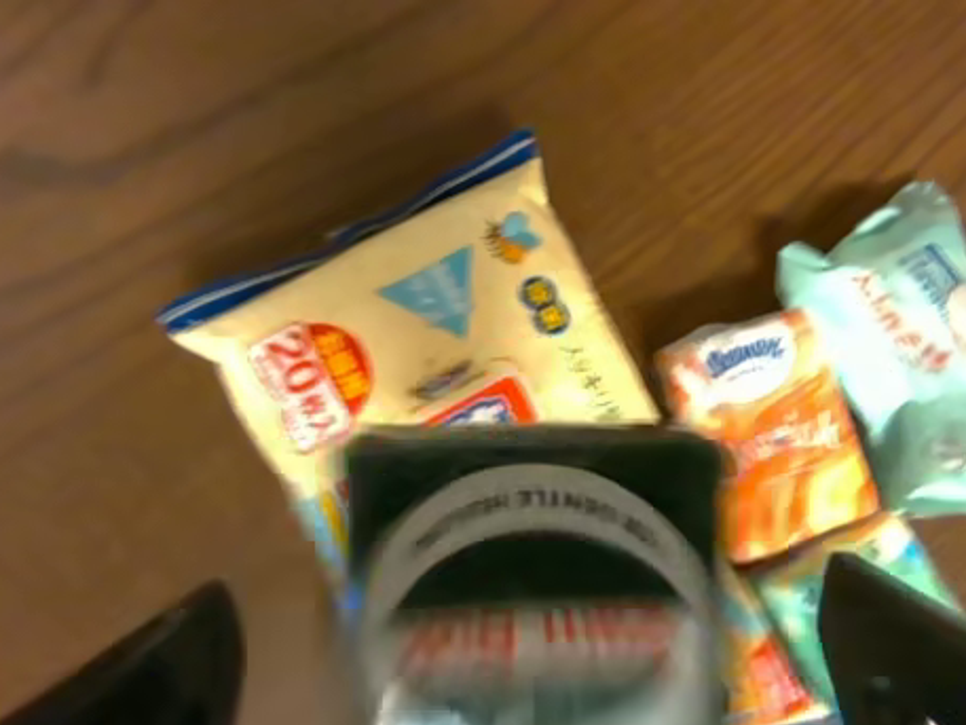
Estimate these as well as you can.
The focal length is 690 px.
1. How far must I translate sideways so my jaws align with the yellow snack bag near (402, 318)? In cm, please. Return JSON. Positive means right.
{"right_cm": -3.4}
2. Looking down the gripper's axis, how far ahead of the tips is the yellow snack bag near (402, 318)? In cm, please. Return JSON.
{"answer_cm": 12.6}
